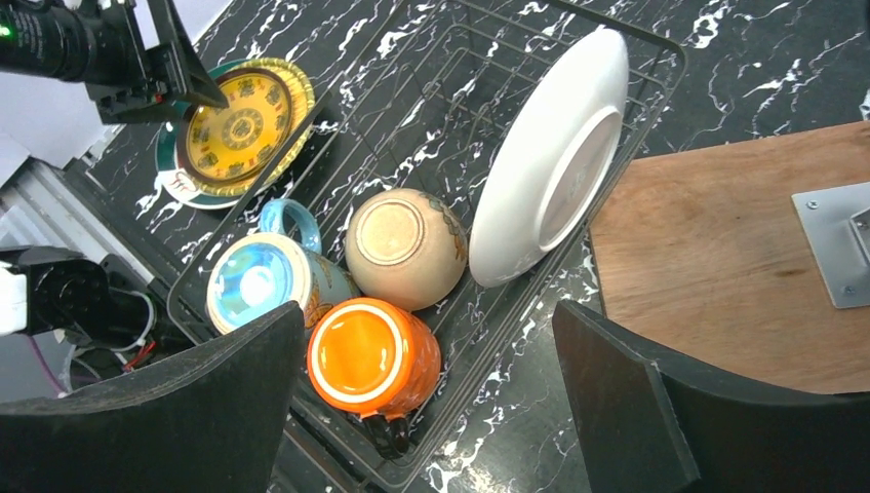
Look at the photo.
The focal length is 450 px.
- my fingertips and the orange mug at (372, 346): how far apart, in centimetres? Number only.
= 18.3
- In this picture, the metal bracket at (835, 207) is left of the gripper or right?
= right
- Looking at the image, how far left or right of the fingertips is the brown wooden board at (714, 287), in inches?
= right: 9.4
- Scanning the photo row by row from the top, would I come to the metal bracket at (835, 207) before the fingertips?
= Yes
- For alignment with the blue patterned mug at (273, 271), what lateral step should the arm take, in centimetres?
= left: 11.4
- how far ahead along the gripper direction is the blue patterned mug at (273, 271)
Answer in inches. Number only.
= 4.5
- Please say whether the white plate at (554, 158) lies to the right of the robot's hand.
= Yes
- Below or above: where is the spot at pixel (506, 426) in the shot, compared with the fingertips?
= Below
